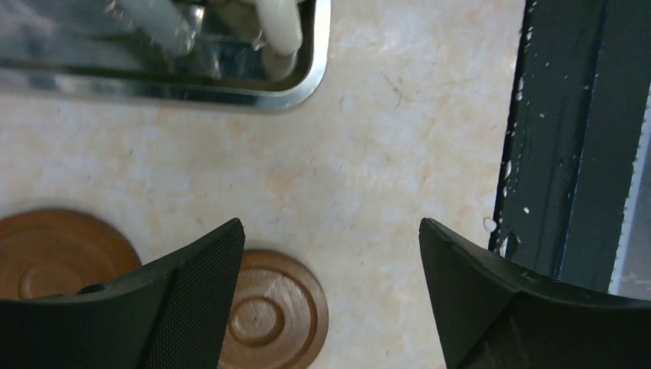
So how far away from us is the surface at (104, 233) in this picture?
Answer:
0.222 m
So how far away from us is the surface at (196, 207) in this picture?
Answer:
0.235 m
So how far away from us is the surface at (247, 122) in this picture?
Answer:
0.233 m
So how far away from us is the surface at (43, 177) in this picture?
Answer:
0.216 m
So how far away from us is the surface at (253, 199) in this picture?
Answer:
0.240 m
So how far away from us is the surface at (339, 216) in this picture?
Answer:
0.252 m
